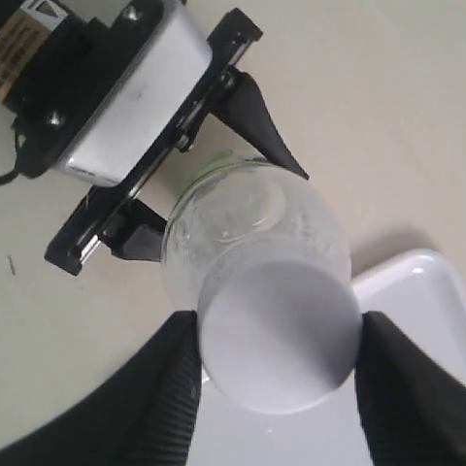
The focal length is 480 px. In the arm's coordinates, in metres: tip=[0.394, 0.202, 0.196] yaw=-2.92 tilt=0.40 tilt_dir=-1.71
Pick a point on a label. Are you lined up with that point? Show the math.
Label: pixel (33, 23)
Spot straight below the gripper: (222, 268)
Offset right in the image ≈ -0.093 m
Offset up in the image ≈ 0.117 m
Image right, in the arm's axes = (cos(yaw), sin(yaw)) = (cos(-2.92), sin(-2.92)) = (-0.976, -0.220)
Image up, in the arm's axes = (-sin(yaw), cos(yaw)) = (0.220, -0.976)
Move = offset right × image right + offset up × image up = -0.093 × (-0.976, -0.220) + 0.117 × (0.220, -0.976) = (0.117, -0.094) m
New position = tip + move = (0.394, 0.202) + (0.117, -0.094) = (0.511, 0.108) m
Distance to move = √(0.117² + (-0.094)²) = 0.150 m
Lined up (within 0.02 m)? 0.150 ≥ 0.02, so no
